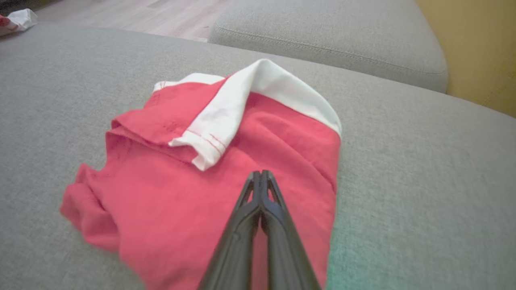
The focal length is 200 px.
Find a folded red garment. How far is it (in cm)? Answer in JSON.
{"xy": [161, 201], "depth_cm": 10.0}
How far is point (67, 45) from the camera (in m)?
0.279
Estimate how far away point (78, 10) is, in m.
1.360
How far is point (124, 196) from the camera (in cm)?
10.5
